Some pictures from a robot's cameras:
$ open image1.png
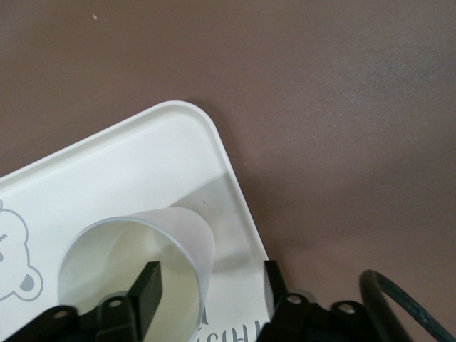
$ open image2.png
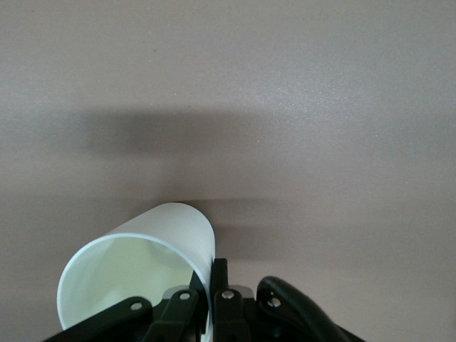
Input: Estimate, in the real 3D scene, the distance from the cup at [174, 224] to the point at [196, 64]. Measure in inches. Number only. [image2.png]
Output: 4.2
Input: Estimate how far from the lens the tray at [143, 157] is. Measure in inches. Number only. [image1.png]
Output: 8.3
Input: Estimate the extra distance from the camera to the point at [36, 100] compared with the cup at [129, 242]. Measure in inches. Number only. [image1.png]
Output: 1.4
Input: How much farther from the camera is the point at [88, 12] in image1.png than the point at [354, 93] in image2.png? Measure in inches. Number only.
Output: 1.1
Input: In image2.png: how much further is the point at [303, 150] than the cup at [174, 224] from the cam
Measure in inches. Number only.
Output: 1.6
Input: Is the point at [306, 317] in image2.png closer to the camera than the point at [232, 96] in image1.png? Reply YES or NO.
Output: YES
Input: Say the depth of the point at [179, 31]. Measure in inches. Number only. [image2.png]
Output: 7.1
